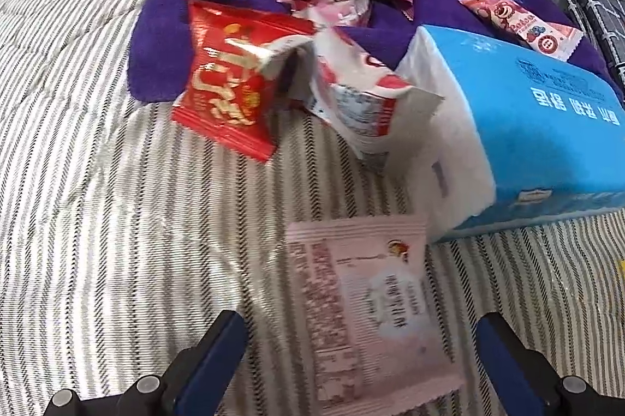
Scanning upward from the bottom edge of the image, which of the pale pink packet seen at (380,357) or the red packet seen at (240,47) do you hit last?

The red packet

Is it untrue that the pale pink packet seen at (380,357) is not left of the red packet seen at (240,47)?

No

If the pale pink packet seen at (380,357) is dragged toward the red packet seen at (240,47), which side of the pale pink packet seen at (380,357) leads, right or left?

Left

